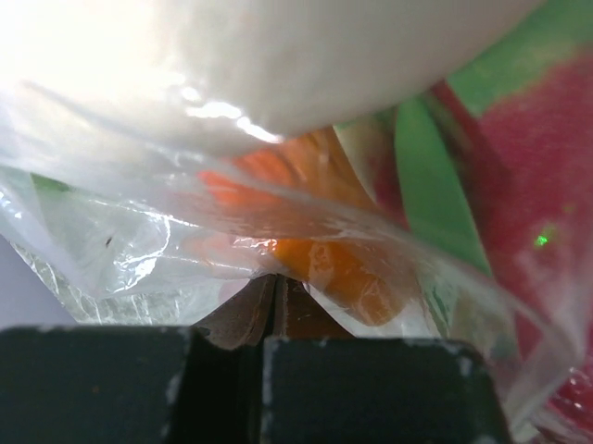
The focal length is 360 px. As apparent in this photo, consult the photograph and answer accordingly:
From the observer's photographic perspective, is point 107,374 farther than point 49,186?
No

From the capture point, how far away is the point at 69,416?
0.029 meters

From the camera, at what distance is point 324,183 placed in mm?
145

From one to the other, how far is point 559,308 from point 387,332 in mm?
71

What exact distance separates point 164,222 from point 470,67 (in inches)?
6.13

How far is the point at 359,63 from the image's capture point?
121 mm

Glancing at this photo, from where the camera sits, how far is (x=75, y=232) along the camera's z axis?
8.98 inches

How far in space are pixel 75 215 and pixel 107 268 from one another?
3.8 centimetres

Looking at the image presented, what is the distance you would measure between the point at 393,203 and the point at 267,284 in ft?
0.206

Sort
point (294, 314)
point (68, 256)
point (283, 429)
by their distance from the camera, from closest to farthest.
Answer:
point (283, 429) → point (294, 314) → point (68, 256)

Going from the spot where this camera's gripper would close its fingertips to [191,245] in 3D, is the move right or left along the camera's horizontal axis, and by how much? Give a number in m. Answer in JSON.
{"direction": "left", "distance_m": 0.048}

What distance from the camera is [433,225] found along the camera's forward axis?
14.4 centimetres

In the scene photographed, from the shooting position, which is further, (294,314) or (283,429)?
(294,314)

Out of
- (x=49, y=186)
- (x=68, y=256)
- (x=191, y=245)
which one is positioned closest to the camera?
(x=191, y=245)

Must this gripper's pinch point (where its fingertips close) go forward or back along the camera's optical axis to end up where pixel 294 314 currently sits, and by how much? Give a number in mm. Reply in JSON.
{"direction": "back", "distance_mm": 60}

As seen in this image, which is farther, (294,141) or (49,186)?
(49,186)

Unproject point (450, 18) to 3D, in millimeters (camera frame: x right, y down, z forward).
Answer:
(48, -64, 111)

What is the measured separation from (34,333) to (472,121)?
13.3cm

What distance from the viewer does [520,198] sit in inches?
5.12

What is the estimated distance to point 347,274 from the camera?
0.158m

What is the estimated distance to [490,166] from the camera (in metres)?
0.128

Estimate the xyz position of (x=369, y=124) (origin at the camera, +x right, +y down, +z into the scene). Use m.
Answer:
(0.027, -0.037, 0.134)

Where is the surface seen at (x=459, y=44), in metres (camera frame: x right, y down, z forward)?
(0.053, -0.058, 0.116)

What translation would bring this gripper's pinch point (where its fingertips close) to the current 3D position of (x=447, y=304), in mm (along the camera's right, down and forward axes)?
(76, 19, 17)

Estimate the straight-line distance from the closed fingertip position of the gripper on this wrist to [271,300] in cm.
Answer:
4.9

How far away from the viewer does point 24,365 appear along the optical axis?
0.031 metres

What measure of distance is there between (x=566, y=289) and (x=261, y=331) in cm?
13.2
